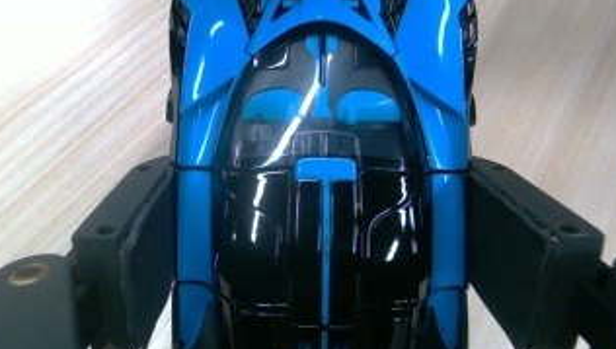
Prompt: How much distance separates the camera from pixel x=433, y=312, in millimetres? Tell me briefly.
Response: From the lens, pixel x=433, y=312 is about 77 millimetres away.

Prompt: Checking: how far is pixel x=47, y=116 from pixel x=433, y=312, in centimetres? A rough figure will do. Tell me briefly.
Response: The actual distance between pixel x=47, y=116 and pixel x=433, y=312 is close to 15 centimetres.

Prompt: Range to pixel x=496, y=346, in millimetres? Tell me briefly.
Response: In camera coordinates, pixel x=496, y=346 has a depth of 151 millimetres.

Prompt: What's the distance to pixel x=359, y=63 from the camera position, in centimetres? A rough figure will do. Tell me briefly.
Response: Relative to the camera, pixel x=359, y=63 sits at a depth of 8 centimetres.

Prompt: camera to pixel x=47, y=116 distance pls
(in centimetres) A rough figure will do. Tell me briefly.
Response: Pixel x=47, y=116 has a depth from the camera of 16 centimetres.

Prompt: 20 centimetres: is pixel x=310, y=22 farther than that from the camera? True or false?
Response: false

